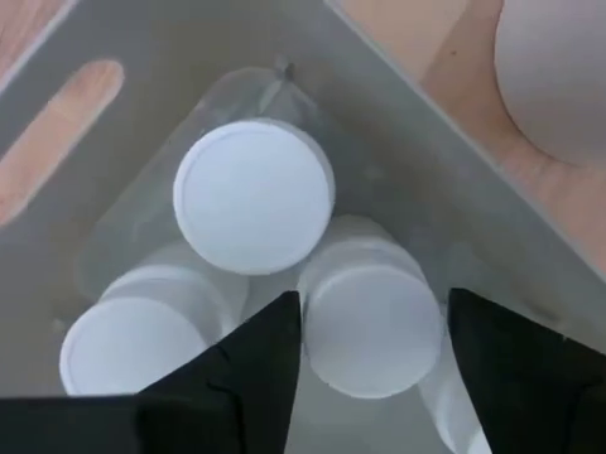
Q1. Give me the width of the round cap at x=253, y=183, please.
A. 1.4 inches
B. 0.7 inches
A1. A

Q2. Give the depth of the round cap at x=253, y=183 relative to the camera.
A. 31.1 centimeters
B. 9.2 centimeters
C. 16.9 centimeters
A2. B

